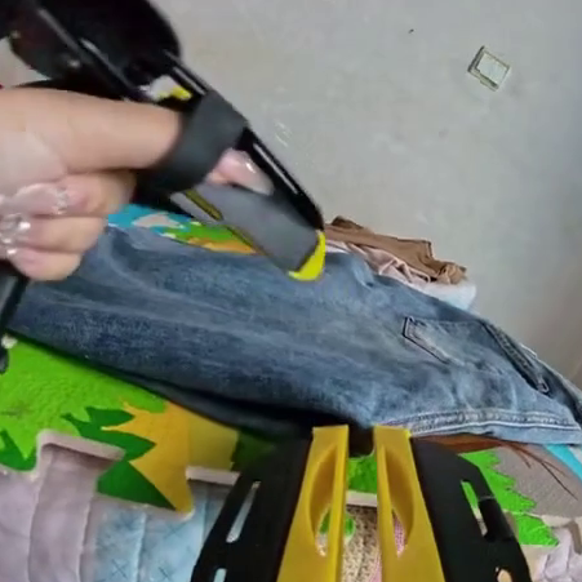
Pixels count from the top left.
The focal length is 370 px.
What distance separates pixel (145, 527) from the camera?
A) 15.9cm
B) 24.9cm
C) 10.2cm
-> A) 15.9cm
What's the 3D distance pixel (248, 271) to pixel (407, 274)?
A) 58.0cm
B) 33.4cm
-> A) 58.0cm
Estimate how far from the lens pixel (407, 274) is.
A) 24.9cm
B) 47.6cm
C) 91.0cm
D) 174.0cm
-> C) 91.0cm
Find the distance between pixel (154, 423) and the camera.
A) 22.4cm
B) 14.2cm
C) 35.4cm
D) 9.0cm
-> A) 22.4cm
